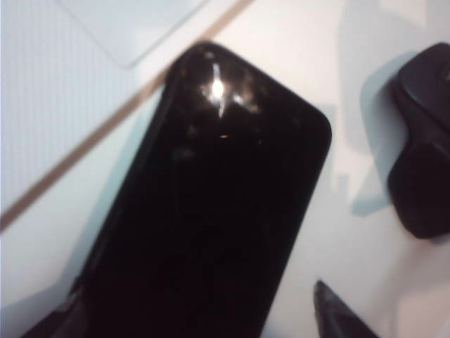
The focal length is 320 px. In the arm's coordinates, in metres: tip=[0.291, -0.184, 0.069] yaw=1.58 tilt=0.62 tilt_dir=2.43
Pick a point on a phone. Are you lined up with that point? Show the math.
Phone: pixel (211, 212)
Spot straight below the gripper: (171, 262)
Error right in the image ≈ 0.017 m
Error up in the image ≈ 0.019 m
Image right, in the arm's axes = (cos(yaw), sin(yaw)) = (cos(1.58), sin(1.58)) = (-0.009, 1.000)
Image up, in the arm's axes = (-sin(yaw), cos(yaw)) = (-1.000, -0.009)
Move = error right · image right + error up · image up = 0.017 · (-0.009, 1.000) + 0.019 · (-1.000, -0.009) = (-0.019, 0.017) m
Goal = tip + move = (0.291, -0.184) + (-0.019, 0.017) = (0.272, -0.167) m
Length of the move = √((-0.019)² + 0.017²) = 0.025 m
Lined up (within 0.02 m)? 0.025 ≥ 0.02, so no
